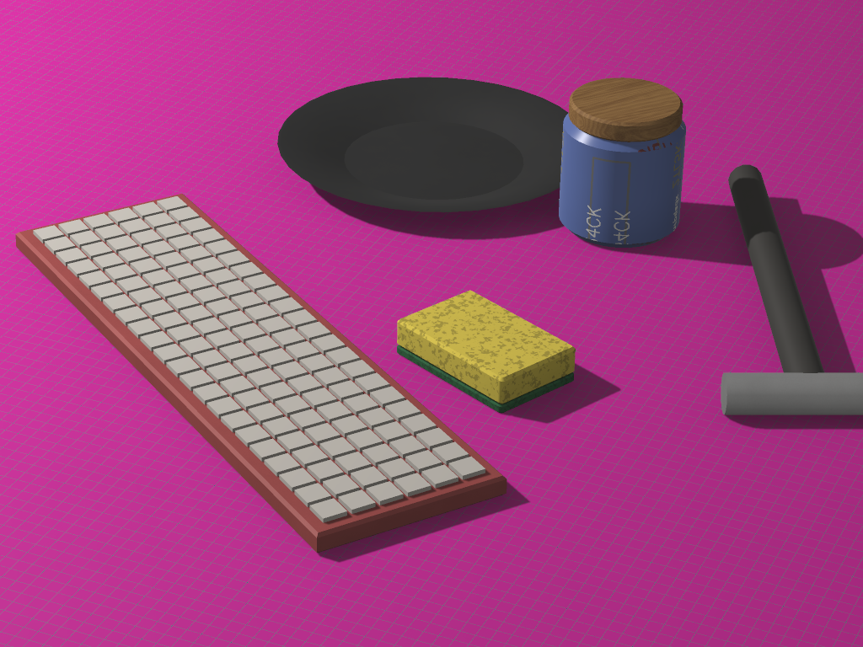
Question: Tell me how far it is between the plate at column 427, row 144 and the sponge at column 485, row 350. Report lengths in meters. A rough figure will do.
Answer: 0.4 metres

Question: Depth of the jar at column 622, row 163 from the viewer? Report lengths in meters. A rough figure will do.
Answer: 1.9 metres

Question: What is the depth value of the sponge at column 485, row 350? Report lengths in meters. A rough figure will do.
Answer: 1.7 metres

Question: Order the plate at column 427, row 144 and pixel column 785, row 342 by distance to the camera: which is closest?
Answer: pixel column 785, row 342

Question: Distance between pixel column 785, row 342 and pixel column 211, row 368 please
Report lengths in meters. A rough figure will do.
Answer: 0.4 metres

Question: Pixel column 201, row 167 or the keyboard at column 260, row 372, which one's closer?
Answer: the keyboard at column 260, row 372

Question: What's the range from the camera to pixel column 180, row 291? Report lengths in meters. A rough figure will do.
Answer: 1.8 metres

Question: Out of pixel column 629, row 113 and pixel column 340, row 589, which is closer in?
Answer: pixel column 340, row 589

